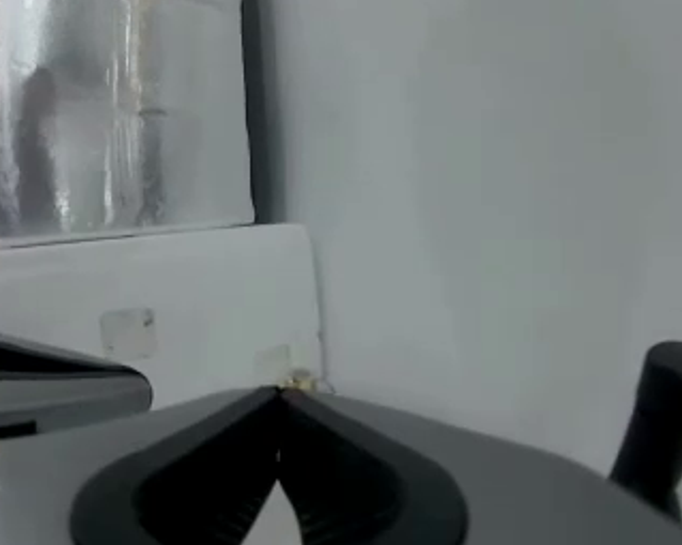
**Question:** ok so the spot at pixel (140, 394) and the spot at pixel (135, 191), which one is further away from the camera in this shot
**Answer:** spot at pixel (135, 191)

**Question:** Tell me whether the spot at pixel (300, 60) is closer to the camera than the spot at pixel (137, 321). Write 1 for yes and 0 for no.
**Answer:** 0

**Question:** Checking: how far is the spot at pixel (135, 154) from my camera right now in millimetres? Number only.
**Answer:** 318

